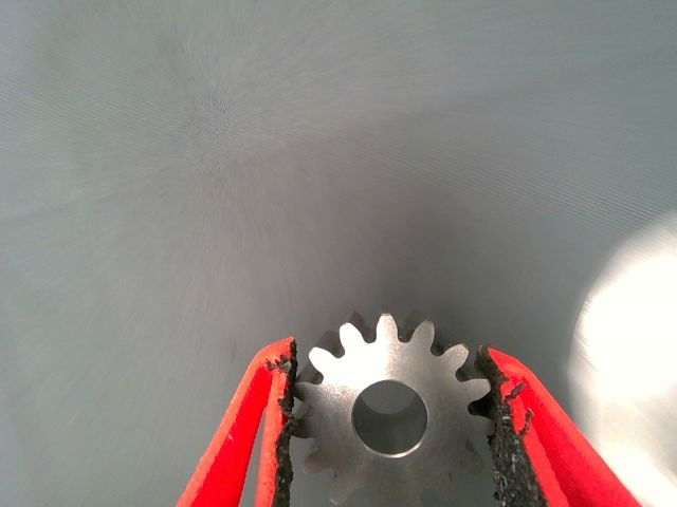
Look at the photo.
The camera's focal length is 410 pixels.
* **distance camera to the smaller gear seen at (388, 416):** 9 cm
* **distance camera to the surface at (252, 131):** 16 cm
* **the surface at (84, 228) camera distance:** 16 cm
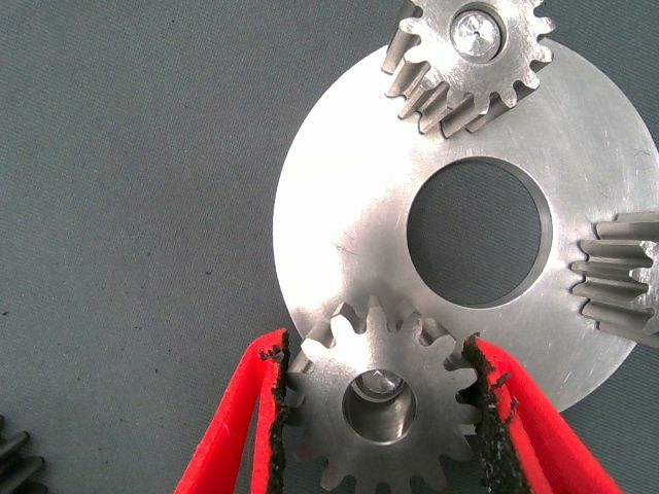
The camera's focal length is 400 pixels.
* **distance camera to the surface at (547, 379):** 14 cm
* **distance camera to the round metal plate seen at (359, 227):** 13 cm
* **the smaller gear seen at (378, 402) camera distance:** 9 cm
